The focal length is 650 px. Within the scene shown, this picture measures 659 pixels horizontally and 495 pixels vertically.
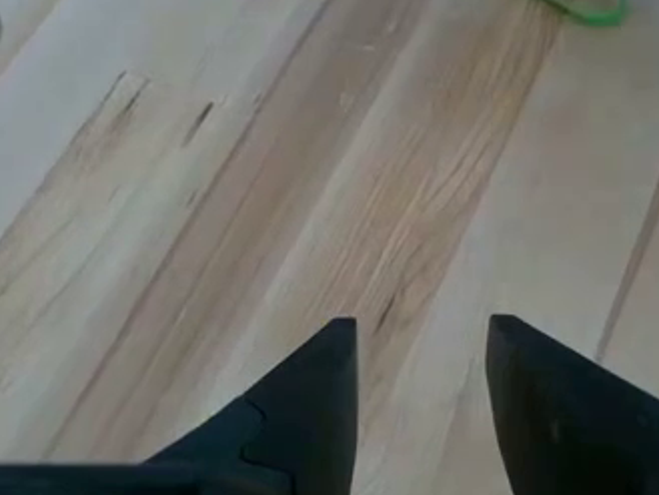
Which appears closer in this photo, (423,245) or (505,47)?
(423,245)

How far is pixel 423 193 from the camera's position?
0.189 m

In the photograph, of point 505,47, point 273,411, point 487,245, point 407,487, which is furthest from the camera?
point 505,47

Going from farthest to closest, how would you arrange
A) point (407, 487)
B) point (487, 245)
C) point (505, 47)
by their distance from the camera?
point (505, 47) > point (487, 245) > point (407, 487)

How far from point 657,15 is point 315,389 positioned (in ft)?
0.604

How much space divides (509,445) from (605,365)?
0.261ft

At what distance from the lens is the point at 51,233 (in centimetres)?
20.6

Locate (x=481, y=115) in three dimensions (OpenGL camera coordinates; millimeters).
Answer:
(47, 40, -195)

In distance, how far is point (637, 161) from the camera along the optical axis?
0.180m

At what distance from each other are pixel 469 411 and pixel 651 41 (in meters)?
0.128

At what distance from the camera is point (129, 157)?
8.36 inches

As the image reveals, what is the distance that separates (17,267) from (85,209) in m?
0.026

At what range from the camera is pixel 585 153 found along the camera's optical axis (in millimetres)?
184

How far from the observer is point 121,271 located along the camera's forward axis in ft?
0.645

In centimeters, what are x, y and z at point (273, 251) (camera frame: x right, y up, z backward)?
(-1.6, -0.1, -19.0)

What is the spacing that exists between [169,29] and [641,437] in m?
0.212

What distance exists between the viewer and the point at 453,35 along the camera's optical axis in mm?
209

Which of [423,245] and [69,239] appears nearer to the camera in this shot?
[423,245]

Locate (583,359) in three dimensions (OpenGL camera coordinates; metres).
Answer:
(0.035, -0.015, -0.086)

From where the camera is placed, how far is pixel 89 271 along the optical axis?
7.81 inches

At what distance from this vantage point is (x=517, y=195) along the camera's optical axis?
18.3 centimetres

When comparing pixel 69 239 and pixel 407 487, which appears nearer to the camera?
pixel 407 487

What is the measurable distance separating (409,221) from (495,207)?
0.025m
